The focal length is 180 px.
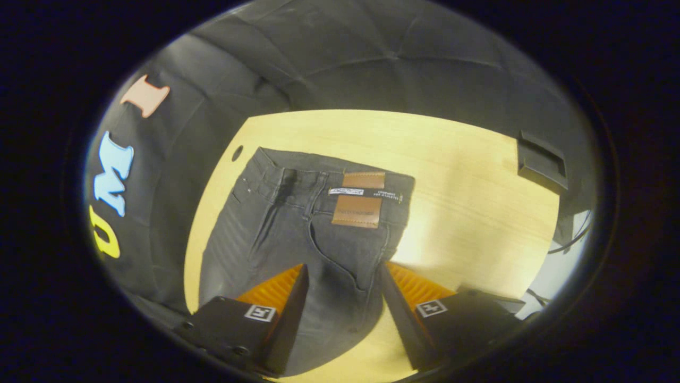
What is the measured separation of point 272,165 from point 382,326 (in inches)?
11.57

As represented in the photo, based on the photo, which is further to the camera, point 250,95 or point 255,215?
point 250,95

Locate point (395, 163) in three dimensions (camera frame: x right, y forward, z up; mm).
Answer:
(63, 171, 53)

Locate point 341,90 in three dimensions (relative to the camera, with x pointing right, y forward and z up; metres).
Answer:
(0.022, 0.491, 0.471)

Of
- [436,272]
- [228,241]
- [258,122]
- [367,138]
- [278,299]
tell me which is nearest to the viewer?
[278,299]

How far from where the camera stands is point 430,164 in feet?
0.492

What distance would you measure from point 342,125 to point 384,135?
7.9 cm

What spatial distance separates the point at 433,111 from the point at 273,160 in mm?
497

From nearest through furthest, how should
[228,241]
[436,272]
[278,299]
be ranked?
[278,299], [436,272], [228,241]

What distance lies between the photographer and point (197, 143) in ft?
1.634

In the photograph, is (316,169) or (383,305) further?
(316,169)

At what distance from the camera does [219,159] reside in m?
0.612

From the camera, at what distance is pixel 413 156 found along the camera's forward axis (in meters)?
0.162

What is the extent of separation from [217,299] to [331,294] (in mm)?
108

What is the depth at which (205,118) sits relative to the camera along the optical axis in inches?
18.32

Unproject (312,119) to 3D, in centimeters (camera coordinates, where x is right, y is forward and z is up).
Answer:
(-4.2, 28.5, 18.6)

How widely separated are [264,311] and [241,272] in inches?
9.19

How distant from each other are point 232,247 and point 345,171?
0.264 metres

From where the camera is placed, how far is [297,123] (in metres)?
0.309

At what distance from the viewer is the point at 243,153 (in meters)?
0.405

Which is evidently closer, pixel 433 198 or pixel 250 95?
pixel 433 198

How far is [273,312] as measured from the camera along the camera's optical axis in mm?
64

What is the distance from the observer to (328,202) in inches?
6.87
